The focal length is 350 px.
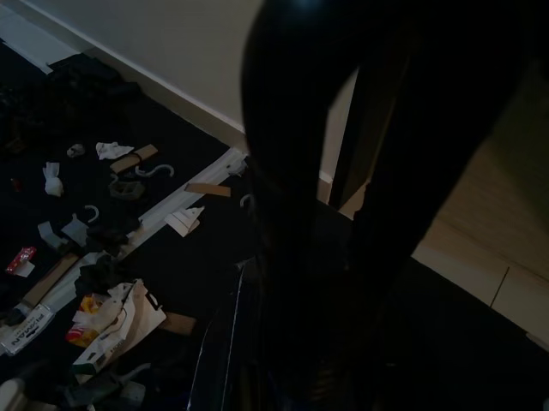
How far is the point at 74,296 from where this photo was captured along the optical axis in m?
0.718

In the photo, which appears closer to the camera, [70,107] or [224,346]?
[224,346]

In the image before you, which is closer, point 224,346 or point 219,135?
point 224,346

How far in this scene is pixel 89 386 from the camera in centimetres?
60.9

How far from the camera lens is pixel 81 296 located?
0.688 meters

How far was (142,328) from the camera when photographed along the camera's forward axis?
2.202 ft

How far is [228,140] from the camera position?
98.2 cm

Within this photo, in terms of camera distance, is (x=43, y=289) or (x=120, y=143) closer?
(x=43, y=289)

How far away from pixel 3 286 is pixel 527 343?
1.083m

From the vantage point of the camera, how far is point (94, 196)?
2.868ft

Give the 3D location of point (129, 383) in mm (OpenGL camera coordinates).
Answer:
(-263, -326, -625)

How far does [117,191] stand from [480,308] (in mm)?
888

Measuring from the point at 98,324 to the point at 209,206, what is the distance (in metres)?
0.353

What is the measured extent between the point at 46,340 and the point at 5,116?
0.652m

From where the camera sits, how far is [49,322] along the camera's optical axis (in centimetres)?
68.6

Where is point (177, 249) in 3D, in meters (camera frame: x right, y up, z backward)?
(-0.222, -0.105, -0.791)

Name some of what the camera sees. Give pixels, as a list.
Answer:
- handle (218, 343)

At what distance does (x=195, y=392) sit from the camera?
6.2cm
